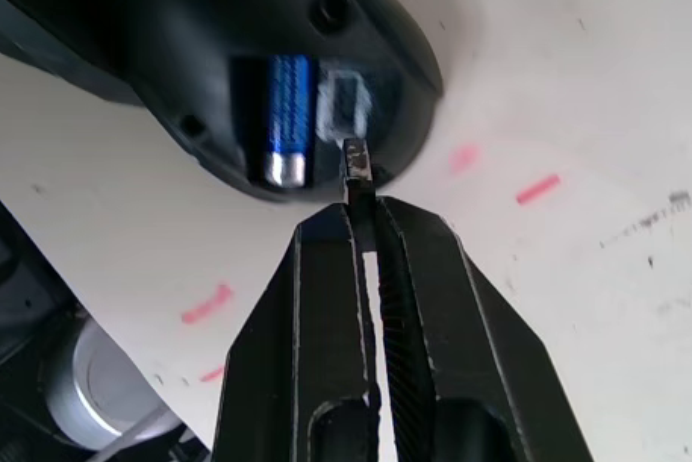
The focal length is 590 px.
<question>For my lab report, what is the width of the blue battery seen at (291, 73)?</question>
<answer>0.010 metres</answer>
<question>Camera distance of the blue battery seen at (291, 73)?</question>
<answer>0.133 metres</answer>
